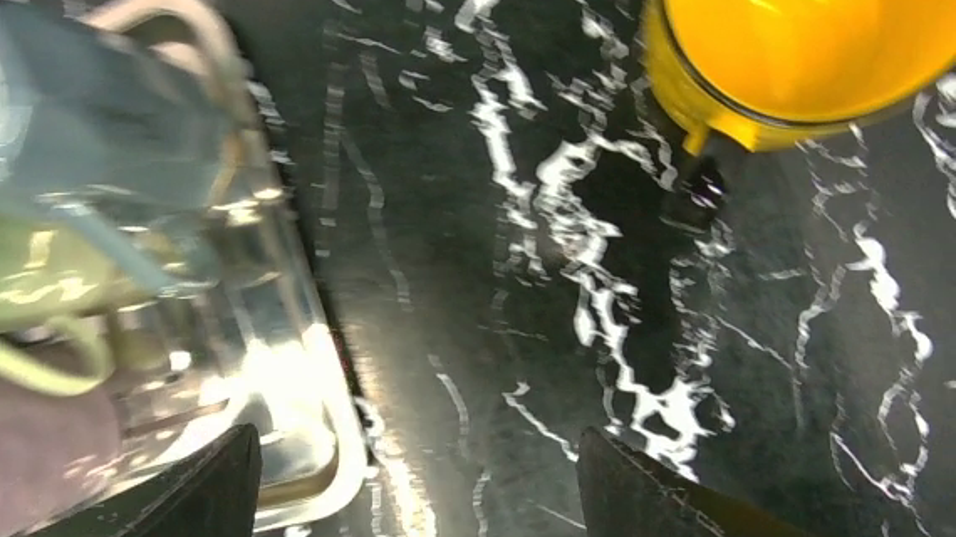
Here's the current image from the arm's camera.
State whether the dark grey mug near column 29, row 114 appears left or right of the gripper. I'm going with left.
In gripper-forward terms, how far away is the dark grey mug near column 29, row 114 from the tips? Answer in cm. 11.5 cm along the approach axis.
